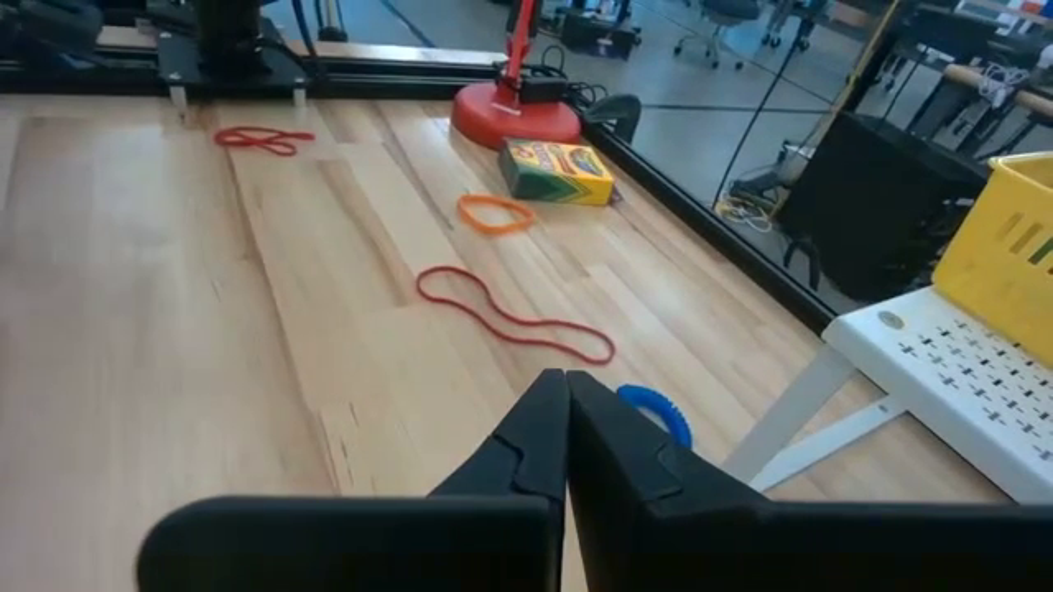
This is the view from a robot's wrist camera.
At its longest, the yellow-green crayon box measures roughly 4.2 inches.
